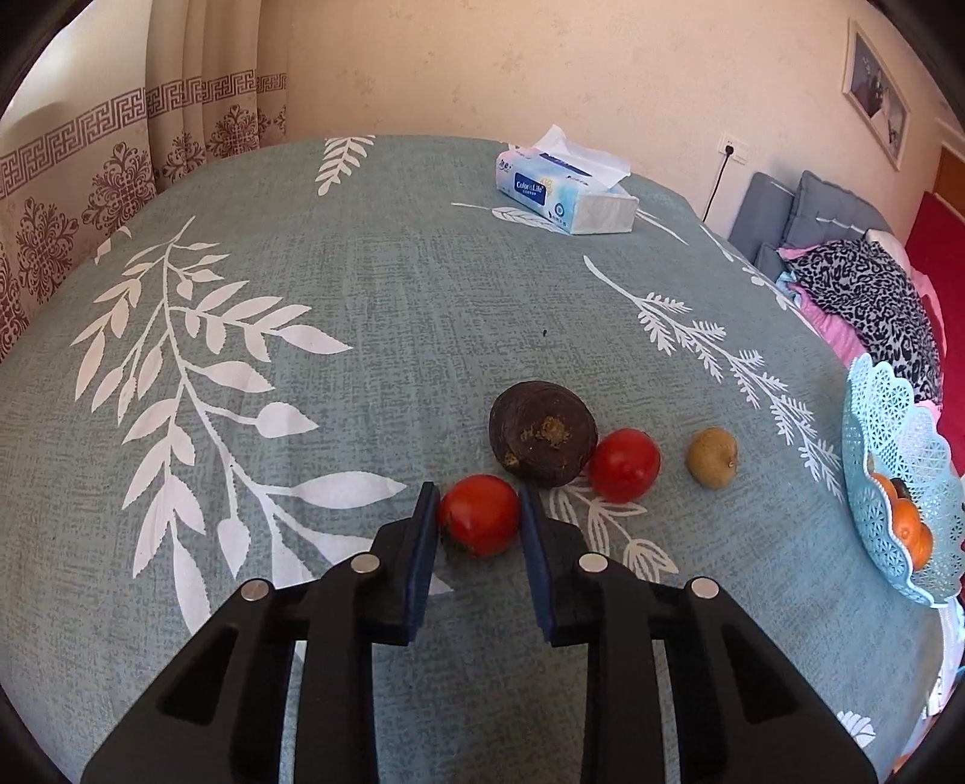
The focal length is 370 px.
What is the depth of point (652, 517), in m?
0.14
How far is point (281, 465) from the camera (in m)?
0.13
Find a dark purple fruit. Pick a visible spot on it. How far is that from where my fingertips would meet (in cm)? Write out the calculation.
Where the fingertips would meet: at (477, 495), depth: about 13.1 cm
Dark purple fruit: at (541, 428), depth: about 13.4 cm
Ahead = object depth - fingertip depth = 13.4 - 13.1 = 0.3 cm
Right of the fingertips: about 2.3 cm
Down from the fingertips: about -2.4 cm
Straight-line distance = sqrt(ahead^2 + right^2 + down^2) = sqrt(0.3^2 + 2.3^2 + (-2.4)^2) = 3.3 cm
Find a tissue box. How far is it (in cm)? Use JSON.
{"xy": [544, 183], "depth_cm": 29.6}
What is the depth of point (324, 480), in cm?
13.1
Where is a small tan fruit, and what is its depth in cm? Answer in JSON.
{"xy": [711, 456], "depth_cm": 14.3}
